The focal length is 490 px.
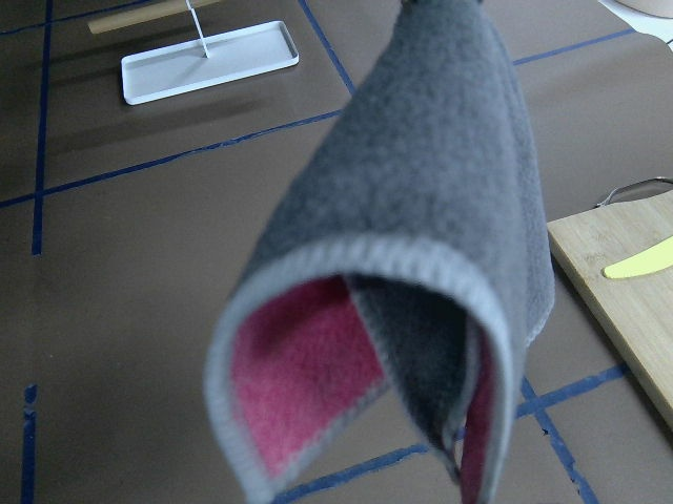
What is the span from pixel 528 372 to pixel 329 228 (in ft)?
1.19

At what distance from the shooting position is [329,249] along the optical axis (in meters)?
0.08

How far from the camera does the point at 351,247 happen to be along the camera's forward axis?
0.08 meters

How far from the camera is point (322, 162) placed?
0.329 feet

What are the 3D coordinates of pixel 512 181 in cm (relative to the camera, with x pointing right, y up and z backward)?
(3.6, 1.4, -10.1)

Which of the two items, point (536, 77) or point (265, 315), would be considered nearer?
point (265, 315)

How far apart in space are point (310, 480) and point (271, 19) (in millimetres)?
655

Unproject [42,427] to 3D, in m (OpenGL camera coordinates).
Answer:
(-0.246, -0.148, -0.404)

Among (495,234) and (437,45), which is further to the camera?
(437,45)

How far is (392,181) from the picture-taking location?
0.09m

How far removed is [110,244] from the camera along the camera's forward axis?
1.679 ft

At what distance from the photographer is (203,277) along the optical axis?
0.48 m

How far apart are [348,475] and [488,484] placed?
0.28m

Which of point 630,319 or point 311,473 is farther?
point 630,319

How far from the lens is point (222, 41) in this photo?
71.7 cm

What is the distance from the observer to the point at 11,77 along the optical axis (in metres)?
0.71

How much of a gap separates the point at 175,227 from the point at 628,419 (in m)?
0.45

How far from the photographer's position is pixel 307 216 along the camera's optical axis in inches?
3.58

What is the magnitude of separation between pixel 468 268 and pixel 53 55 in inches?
33.45

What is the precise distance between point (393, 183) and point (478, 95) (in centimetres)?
3.3

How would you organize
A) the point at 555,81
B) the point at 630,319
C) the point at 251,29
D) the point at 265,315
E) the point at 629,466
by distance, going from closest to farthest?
the point at 265,315, the point at 629,466, the point at 630,319, the point at 555,81, the point at 251,29

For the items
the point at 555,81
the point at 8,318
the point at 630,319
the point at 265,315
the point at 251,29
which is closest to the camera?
the point at 265,315

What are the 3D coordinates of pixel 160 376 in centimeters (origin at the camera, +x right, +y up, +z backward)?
(-15.4, -10.9, -42.1)
